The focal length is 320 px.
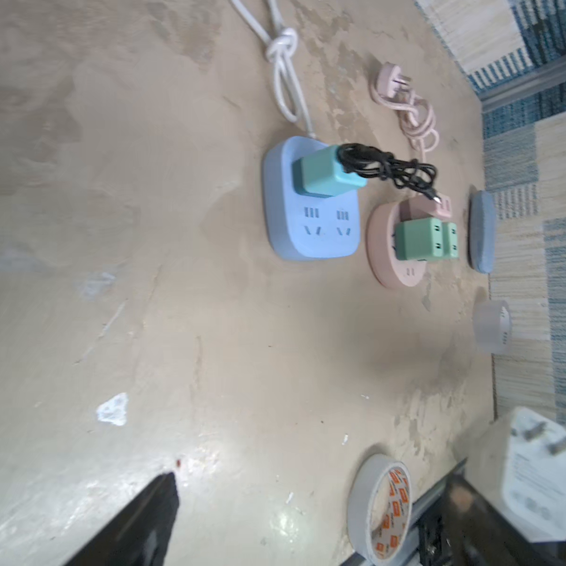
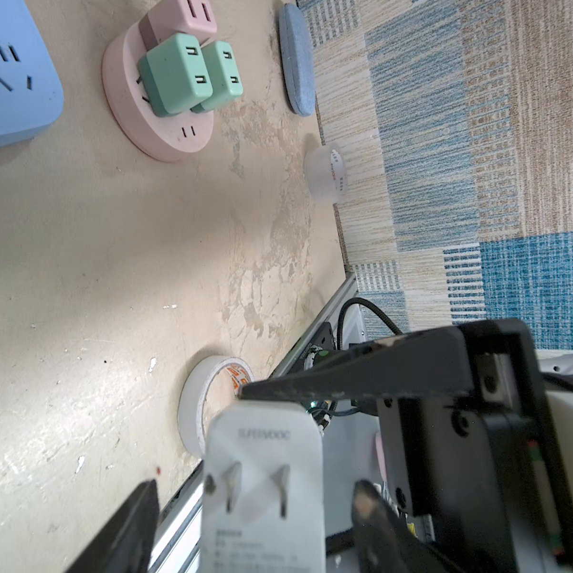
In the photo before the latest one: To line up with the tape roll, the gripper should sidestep right.
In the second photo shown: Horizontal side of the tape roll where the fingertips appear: right
